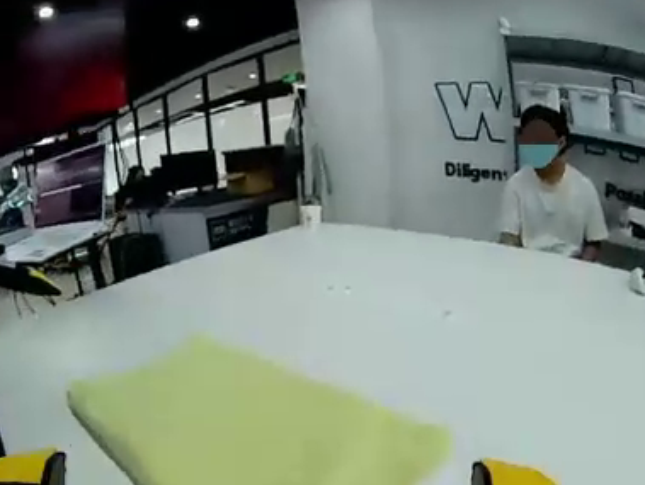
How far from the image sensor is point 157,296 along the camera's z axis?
666 millimetres

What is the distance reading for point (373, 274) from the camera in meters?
0.762

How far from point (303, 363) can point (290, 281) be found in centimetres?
31.8

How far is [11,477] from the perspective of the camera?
51 millimetres

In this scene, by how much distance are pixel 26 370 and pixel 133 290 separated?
1.139ft

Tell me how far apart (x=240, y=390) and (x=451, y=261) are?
0.651m

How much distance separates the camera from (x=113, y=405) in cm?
31.8

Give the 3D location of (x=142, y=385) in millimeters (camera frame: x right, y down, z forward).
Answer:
(-211, 168, 363)

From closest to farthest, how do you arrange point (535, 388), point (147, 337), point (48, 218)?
point (535, 388) → point (147, 337) → point (48, 218)

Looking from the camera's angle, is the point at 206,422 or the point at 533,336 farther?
the point at 533,336

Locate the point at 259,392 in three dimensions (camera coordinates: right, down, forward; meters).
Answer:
(-0.065, 0.162, 0.361)

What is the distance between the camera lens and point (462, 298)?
24.46 inches

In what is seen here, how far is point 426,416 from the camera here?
319mm

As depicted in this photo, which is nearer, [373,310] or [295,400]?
[295,400]

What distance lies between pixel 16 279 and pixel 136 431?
240 mm

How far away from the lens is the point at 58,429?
0.265 meters

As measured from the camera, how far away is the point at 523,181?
1.393 m

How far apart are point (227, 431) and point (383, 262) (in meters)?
0.610

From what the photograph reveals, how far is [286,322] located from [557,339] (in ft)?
1.411

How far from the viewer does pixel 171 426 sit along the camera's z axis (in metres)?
0.297

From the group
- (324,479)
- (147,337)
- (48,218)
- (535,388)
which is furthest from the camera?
(48,218)

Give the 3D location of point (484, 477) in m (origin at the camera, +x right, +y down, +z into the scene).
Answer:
(0.052, 0.065, 0.083)

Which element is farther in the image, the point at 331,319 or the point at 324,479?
the point at 331,319
